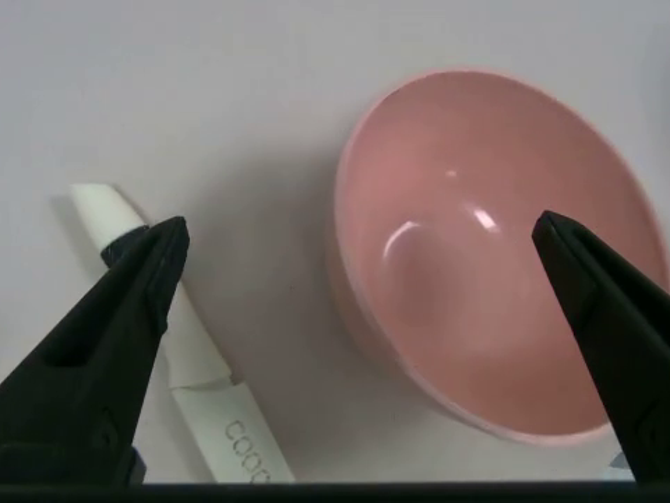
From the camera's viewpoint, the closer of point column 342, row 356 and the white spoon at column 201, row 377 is the white spoon at column 201, row 377.
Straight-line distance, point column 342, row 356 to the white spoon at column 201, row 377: 6.8 cm.
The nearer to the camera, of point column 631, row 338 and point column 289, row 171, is point column 631, row 338.
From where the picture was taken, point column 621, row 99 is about 37.1 cm away.
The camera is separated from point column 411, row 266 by 25.2 cm.
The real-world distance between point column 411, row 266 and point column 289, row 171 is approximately 8.5 cm.
